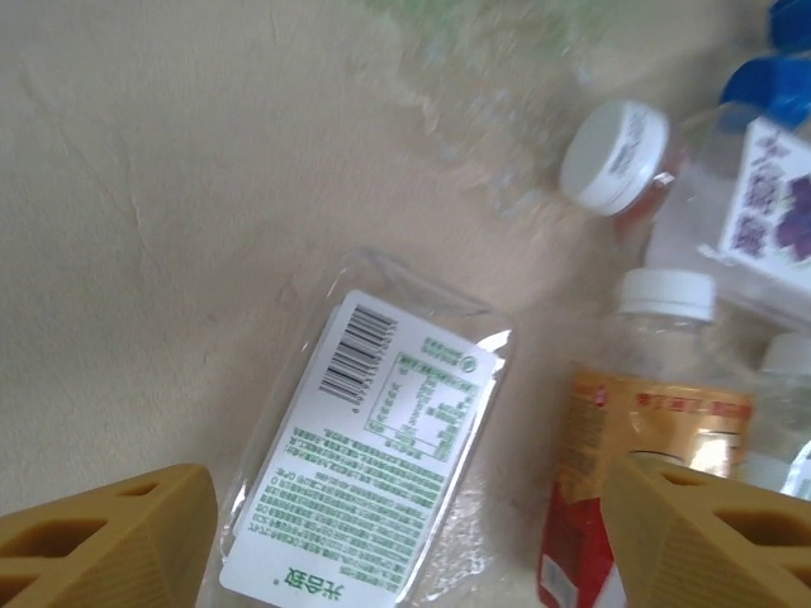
Horizontally speaking, is the loose white cap at pixel column 615, row 155 between the grape-label bottle at pixel column 779, row 190 and the right edge of the image? -> no
To widen the gap between the orange-and-red labelled bottle at pixel column 646, row 431 and the grape-label bottle at pixel column 779, row 190 by nudging only the grape-label bottle at pixel column 779, row 190, which side of the grape-label bottle at pixel column 779, row 190 do you touch, left or right, in the camera's view? -> left
Reading the image line by line, starting at the top like a page of text, which of the orange-and-red labelled bottle at pixel column 646, row 431 or the loose white cap at pixel column 615, row 155 comes earlier? -> the loose white cap
